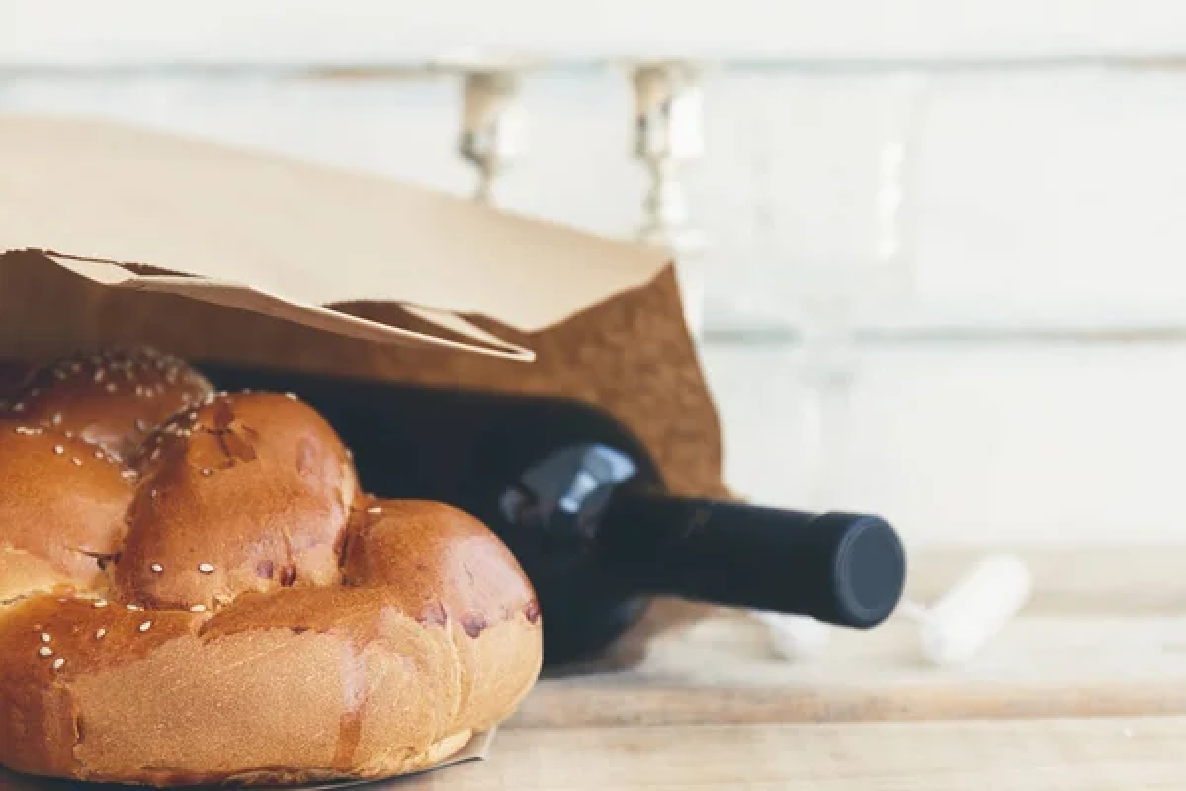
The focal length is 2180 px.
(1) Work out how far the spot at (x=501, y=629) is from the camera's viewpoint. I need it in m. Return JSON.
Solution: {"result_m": 0.516}
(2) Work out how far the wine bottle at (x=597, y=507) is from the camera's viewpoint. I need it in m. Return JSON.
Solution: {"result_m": 0.584}
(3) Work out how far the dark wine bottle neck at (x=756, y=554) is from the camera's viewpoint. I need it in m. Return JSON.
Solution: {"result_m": 0.549}
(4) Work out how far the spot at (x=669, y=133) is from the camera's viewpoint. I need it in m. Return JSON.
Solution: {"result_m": 0.687}
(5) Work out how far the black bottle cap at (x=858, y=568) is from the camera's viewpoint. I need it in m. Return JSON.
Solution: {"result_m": 0.539}
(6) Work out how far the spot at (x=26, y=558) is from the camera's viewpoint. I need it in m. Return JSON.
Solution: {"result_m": 0.500}
